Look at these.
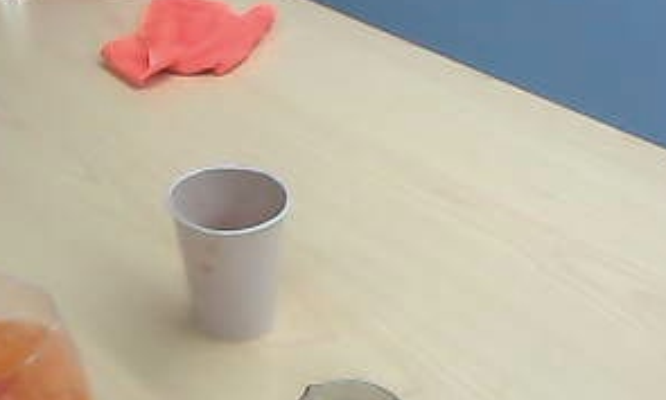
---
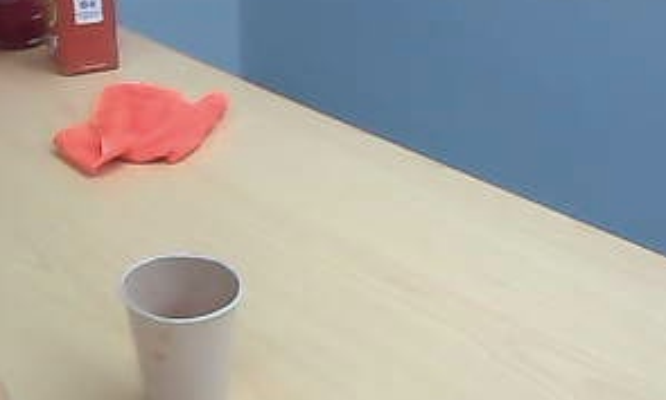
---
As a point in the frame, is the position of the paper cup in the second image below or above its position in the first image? Below
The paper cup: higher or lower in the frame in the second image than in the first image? Lower
